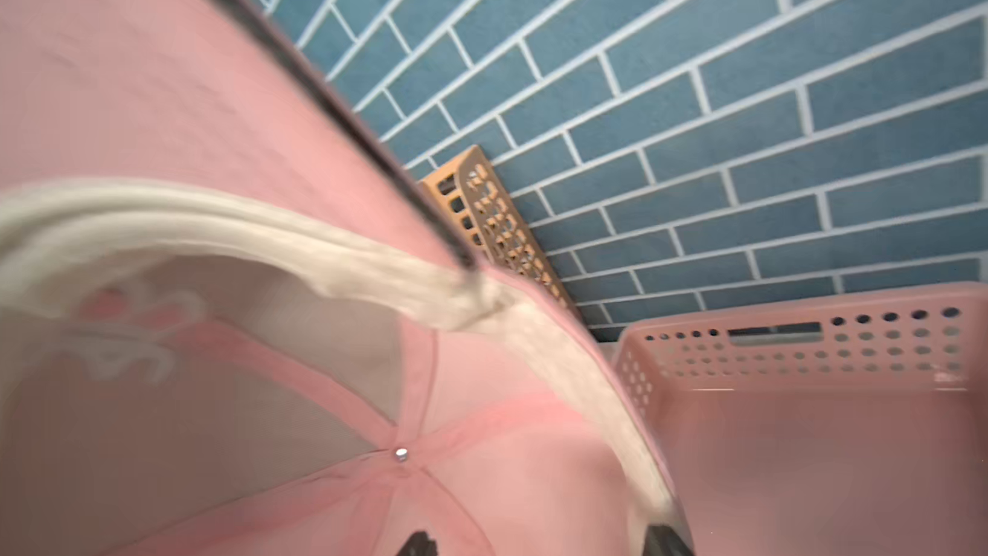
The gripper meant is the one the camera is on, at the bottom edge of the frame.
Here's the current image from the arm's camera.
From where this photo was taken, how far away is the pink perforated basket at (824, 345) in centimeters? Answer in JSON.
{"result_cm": 33.4}
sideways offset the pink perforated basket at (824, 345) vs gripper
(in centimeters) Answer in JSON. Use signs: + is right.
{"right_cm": 24.0}
